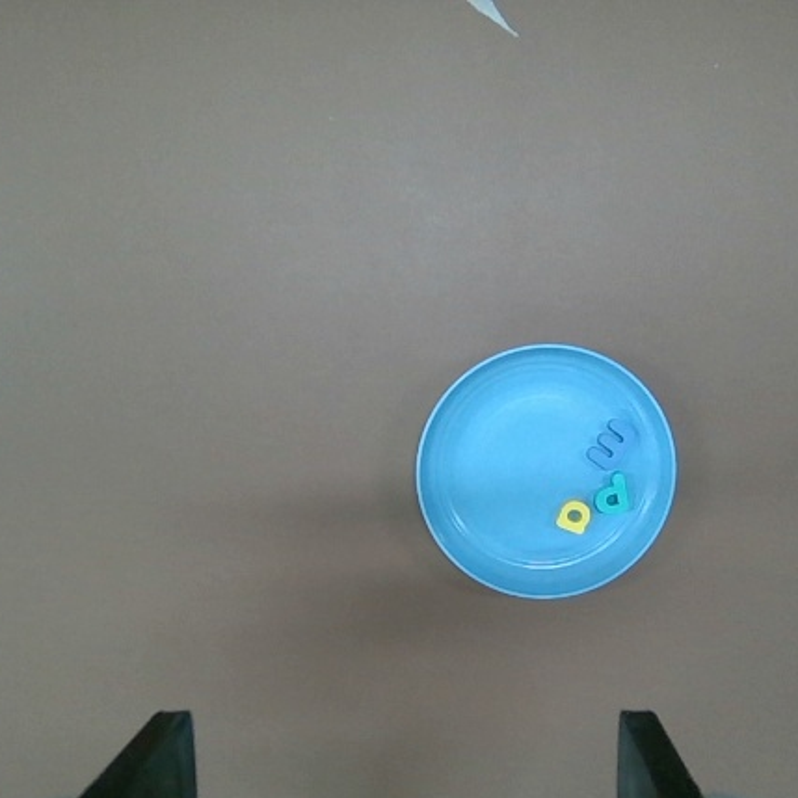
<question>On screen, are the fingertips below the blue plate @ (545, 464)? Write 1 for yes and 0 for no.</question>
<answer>1</answer>
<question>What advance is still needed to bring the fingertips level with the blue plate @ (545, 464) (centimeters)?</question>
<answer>40.4</answer>
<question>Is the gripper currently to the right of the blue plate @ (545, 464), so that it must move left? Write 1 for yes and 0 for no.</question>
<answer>0</answer>
